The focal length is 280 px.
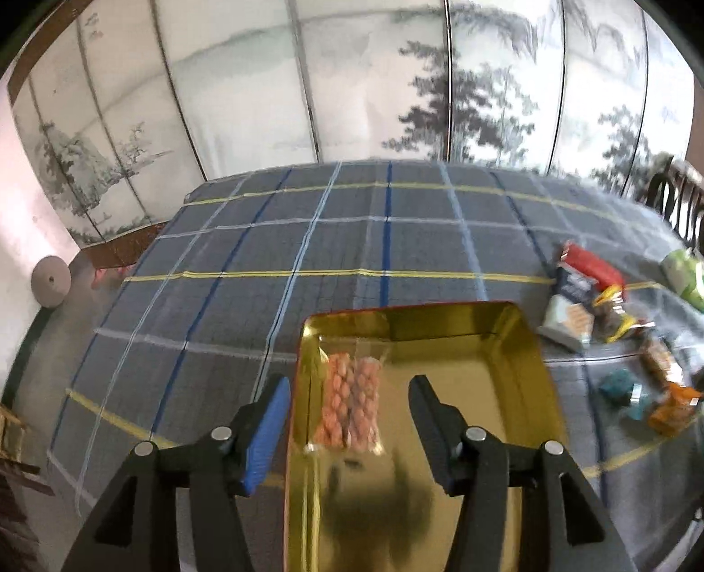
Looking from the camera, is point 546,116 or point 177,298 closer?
point 177,298

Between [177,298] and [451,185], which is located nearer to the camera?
[177,298]

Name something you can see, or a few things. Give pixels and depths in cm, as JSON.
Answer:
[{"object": "shiny gold rectangular tin tray", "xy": [528, 378], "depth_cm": 18.0}]

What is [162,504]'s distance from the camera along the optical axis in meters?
0.04

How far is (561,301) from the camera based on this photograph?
0.785ft

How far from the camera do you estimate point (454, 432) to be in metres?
0.07

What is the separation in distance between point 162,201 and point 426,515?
1.55 meters

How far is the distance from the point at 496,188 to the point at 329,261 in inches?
13.81

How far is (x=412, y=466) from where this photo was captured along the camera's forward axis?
17.3 centimetres

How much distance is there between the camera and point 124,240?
1293mm

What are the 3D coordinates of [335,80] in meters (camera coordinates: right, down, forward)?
(-0.052, -0.707, 0.759)

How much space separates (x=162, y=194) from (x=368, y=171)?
46.11 inches

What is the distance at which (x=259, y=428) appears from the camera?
77mm

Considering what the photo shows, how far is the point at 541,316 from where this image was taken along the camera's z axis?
24.9 centimetres

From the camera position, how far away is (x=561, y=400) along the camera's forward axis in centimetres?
18.3

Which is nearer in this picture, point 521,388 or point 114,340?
point 521,388

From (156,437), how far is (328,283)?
0.25 metres

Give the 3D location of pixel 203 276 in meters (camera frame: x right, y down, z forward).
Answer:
(-0.207, -0.016, 0.346)
